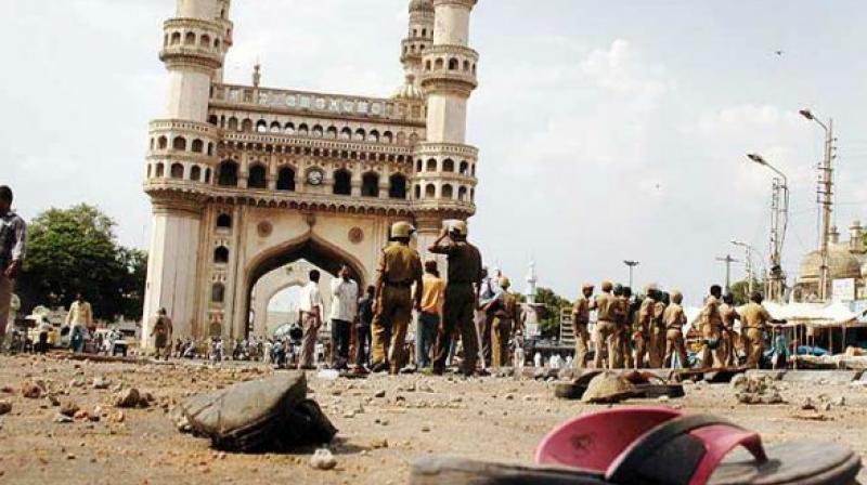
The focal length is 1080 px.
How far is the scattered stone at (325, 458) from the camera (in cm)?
449.6
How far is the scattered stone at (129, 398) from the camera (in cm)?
738.3
